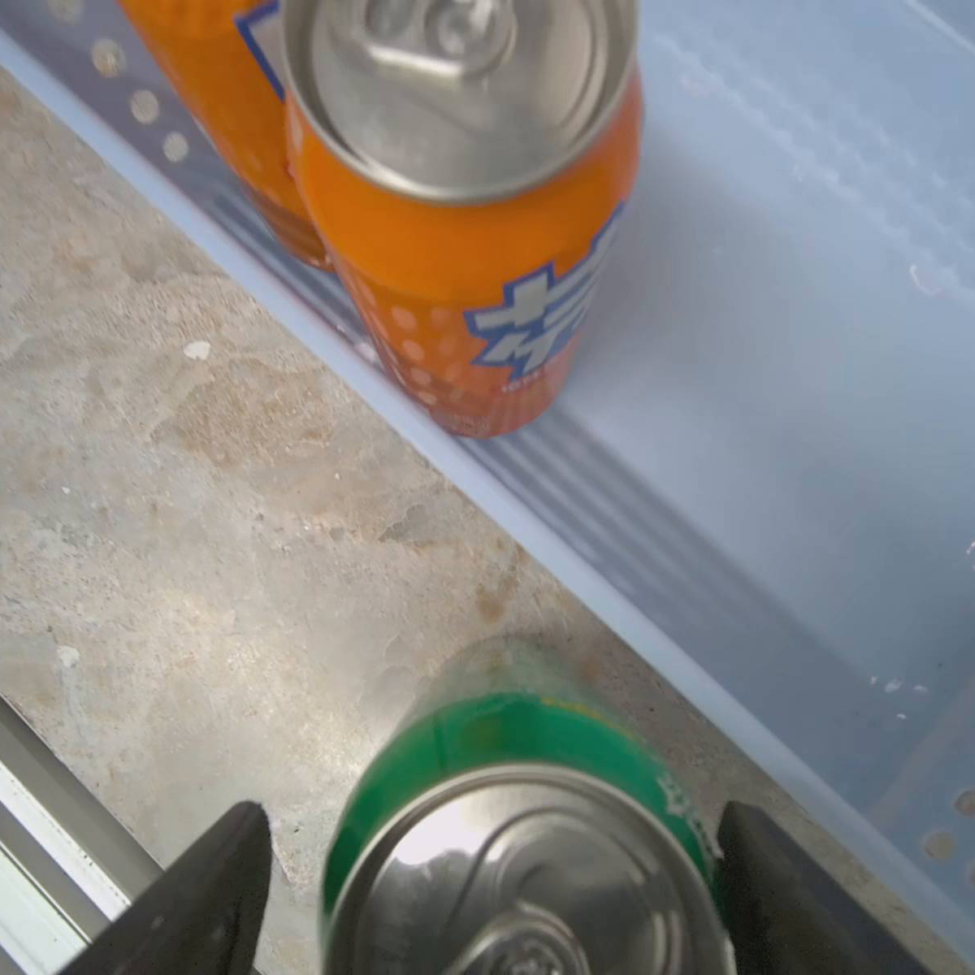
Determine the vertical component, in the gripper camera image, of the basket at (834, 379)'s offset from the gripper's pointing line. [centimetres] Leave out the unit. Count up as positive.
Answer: 4
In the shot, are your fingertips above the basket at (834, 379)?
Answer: no
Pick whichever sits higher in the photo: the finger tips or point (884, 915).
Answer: the finger tips
